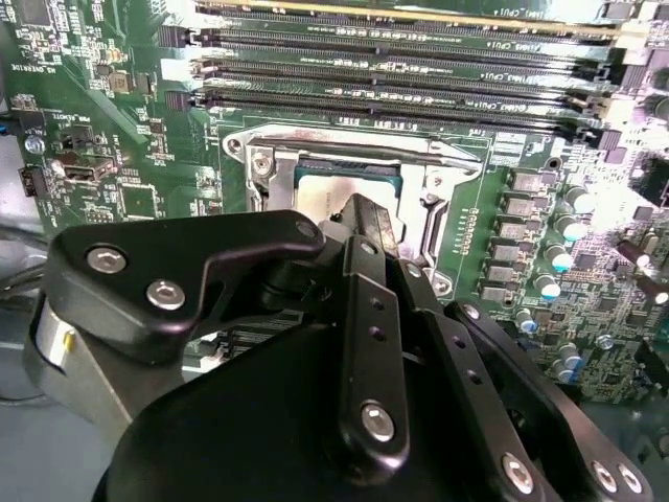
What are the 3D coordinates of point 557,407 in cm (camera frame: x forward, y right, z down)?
(9.6, 5.2, 3.7)

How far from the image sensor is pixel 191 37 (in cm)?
14.0

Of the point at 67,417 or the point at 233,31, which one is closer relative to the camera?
the point at 233,31

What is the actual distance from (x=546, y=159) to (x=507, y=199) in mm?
21

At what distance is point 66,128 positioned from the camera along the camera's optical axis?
17.2 cm

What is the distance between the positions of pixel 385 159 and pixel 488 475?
12.0cm

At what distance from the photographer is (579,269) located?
181mm

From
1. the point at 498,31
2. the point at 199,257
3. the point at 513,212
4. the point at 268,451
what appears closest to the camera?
the point at 268,451

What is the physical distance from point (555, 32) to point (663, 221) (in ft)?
0.30

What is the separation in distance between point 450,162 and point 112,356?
13.5 cm

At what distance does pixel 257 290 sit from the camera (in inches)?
4.38

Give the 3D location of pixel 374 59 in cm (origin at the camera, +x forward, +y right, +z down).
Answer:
(14.7, 1.5, -6.7)

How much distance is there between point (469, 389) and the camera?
81 millimetres

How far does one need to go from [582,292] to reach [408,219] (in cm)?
9.0

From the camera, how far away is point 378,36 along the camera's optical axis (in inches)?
5.65

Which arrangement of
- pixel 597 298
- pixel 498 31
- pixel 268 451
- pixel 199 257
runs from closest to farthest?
pixel 268 451 → pixel 199 257 → pixel 498 31 → pixel 597 298

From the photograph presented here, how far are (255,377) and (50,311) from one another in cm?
3.9

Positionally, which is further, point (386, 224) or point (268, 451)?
point (386, 224)

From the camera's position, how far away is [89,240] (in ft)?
0.25

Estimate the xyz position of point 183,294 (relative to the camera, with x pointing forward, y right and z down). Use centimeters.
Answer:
(7.6, -2.7, 0.9)

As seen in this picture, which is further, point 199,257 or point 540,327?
point 540,327

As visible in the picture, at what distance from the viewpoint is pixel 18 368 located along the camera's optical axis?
0.21 m

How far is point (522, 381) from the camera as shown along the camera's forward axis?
0.10 m
